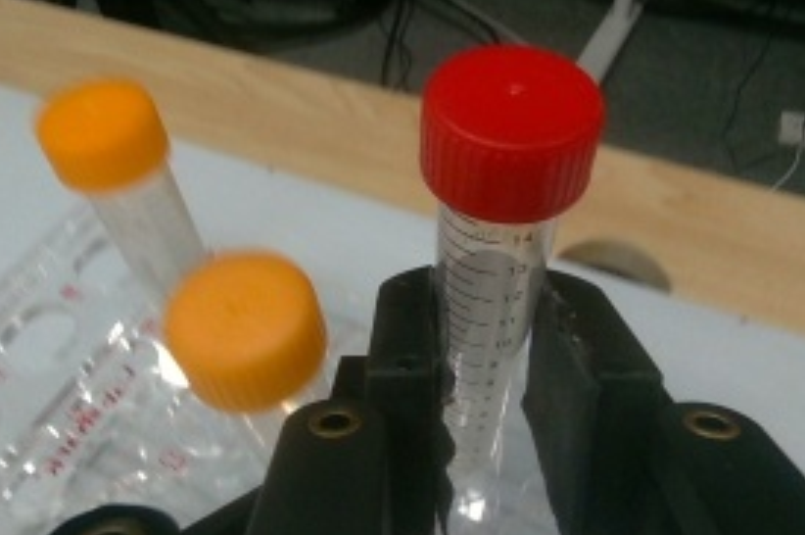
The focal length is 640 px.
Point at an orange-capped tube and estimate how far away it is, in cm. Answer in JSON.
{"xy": [242, 316], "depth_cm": 8.4}
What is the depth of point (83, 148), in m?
0.11
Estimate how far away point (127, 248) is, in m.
0.13
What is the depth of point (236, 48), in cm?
143.5
